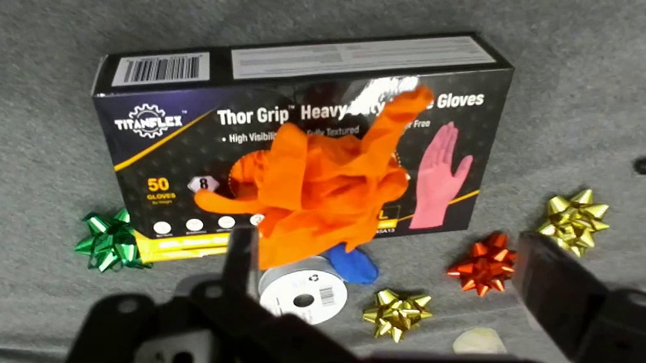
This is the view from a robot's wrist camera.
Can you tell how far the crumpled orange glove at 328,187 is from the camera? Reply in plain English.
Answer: The distance from the camera to the crumpled orange glove at 328,187 is 26.0 centimetres.
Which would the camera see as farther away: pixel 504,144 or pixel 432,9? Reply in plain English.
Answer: As for pixel 504,144 and pixel 432,9, the farther away is pixel 504,144.
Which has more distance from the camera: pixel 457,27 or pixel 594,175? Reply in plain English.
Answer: Of pixel 594,175 and pixel 457,27, the more distant from the viewpoint is pixel 594,175.
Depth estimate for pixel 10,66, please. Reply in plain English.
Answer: The photo places pixel 10,66 at a depth of 29.3 centimetres.
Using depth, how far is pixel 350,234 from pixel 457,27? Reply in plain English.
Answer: Going straight from pixel 350,234 to pixel 457,27 covers 15.4 centimetres.
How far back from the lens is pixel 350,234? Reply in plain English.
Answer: The camera sees pixel 350,234 at a depth of 28.9 centimetres.
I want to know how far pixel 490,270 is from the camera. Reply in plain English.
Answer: Pixel 490,270 sits 45.3 centimetres from the camera.
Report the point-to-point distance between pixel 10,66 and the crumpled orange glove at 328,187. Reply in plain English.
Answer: In the real scene, pixel 10,66 and the crumpled orange glove at 328,187 are separated by 21.3 centimetres, point to point.
